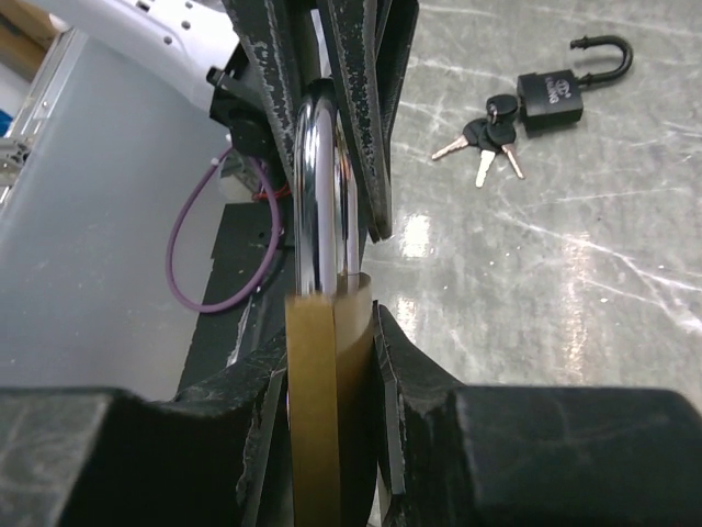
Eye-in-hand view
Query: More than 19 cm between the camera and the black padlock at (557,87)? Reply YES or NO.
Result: YES
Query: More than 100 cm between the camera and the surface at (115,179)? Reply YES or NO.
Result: NO
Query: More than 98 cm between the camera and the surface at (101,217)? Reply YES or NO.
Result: NO
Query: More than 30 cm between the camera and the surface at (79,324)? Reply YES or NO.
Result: YES
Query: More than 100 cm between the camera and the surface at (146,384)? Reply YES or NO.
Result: NO
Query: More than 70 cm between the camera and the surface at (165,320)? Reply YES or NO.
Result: NO
